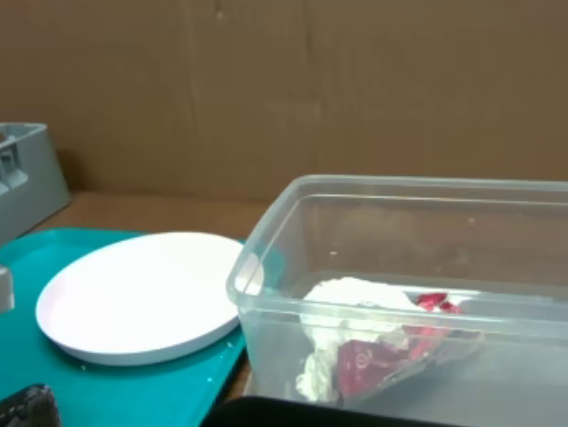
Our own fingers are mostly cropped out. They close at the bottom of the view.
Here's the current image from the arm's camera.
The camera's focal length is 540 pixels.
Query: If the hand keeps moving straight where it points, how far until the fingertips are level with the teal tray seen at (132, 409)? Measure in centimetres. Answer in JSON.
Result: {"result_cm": 19.5}
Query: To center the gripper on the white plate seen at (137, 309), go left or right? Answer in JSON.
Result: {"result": "left"}
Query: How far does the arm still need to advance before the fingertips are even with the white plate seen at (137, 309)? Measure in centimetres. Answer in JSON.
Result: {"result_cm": 30.3}
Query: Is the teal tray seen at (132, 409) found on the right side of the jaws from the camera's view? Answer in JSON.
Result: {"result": false}
